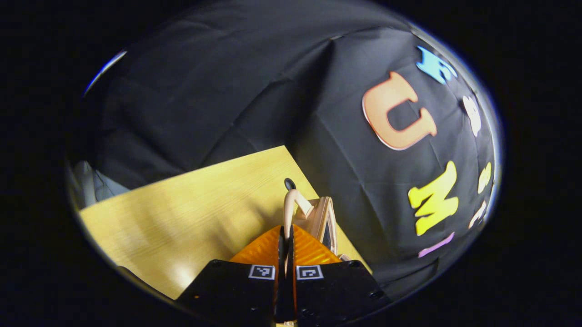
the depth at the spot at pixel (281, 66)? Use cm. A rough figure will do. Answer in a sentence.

It's about 37 cm away.

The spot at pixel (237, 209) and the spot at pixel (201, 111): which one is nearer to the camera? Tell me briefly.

Looks like the spot at pixel (237, 209).

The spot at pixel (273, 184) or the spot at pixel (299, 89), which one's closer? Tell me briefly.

The spot at pixel (273, 184), it seems.

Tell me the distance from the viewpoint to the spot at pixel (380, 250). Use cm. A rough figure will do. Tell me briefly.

About 50 cm.

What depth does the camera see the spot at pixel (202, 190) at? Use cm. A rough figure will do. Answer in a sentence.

That's 20 cm.

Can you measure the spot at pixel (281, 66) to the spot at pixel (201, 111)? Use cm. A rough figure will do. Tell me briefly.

Somewhere around 32 cm.

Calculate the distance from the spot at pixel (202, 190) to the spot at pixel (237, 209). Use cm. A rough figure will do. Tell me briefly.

roughly 7 cm

